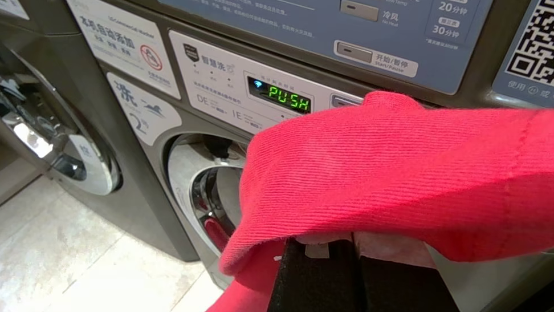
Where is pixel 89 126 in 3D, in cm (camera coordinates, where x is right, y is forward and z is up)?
(-37.7, 78.4, 6.0)

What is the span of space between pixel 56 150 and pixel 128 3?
75.2 cm

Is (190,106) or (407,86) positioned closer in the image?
(407,86)

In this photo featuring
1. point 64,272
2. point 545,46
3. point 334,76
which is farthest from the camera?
point 64,272

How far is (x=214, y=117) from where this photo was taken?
1.501 feet

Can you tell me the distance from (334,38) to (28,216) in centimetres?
154.0

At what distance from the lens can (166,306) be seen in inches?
46.59

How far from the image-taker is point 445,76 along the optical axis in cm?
25.1

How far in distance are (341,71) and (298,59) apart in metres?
0.04

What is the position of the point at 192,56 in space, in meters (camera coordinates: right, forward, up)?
(-0.087, 0.393, 0.103)

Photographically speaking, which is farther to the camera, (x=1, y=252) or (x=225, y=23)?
(x=1, y=252)

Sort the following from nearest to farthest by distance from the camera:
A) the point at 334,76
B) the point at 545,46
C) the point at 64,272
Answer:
the point at 545,46
the point at 334,76
the point at 64,272

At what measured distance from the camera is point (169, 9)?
0.36 meters

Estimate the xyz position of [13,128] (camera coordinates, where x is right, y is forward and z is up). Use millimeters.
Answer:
(-715, 1073, 76)

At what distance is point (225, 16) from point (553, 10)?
0.24 metres

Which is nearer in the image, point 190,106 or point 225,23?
point 225,23

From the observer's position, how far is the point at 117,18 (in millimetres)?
431

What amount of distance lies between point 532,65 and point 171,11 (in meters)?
0.31

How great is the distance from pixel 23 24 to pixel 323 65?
0.55 meters

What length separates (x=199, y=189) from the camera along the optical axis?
0.68 meters

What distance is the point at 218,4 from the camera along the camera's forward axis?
0.32 metres

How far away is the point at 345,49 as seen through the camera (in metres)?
0.28

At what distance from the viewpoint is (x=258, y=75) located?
35.5 cm
